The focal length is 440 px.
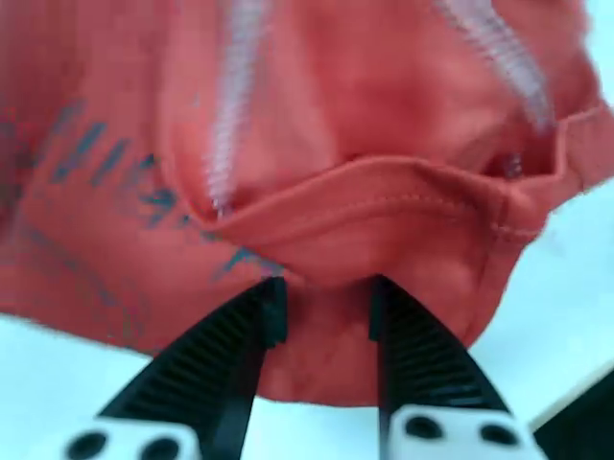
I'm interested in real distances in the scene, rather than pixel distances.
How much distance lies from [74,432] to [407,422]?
56 millimetres

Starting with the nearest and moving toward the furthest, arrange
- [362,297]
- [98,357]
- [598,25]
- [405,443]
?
1. [405,443]
2. [598,25]
3. [362,297]
4. [98,357]

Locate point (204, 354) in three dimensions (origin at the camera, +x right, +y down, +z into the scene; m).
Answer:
(-0.020, 0.029, 0.096)

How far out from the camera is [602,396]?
0.669 ft

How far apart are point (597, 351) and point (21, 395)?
25.4cm

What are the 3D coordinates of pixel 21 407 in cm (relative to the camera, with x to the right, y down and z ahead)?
(-12.8, 8.6, 20.3)

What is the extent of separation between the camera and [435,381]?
8.6 cm

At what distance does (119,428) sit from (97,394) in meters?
0.145

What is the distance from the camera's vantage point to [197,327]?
4.12 inches

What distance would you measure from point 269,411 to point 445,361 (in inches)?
5.43

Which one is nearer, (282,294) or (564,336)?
(282,294)

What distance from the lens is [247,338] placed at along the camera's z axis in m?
0.103

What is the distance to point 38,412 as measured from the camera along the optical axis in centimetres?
20.6

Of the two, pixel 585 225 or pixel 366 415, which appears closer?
pixel 585 225

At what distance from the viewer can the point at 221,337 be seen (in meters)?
0.102

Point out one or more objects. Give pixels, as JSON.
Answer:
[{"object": "red shirt", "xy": [364, 144]}]

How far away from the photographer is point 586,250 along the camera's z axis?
15.0cm

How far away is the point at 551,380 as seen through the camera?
198mm
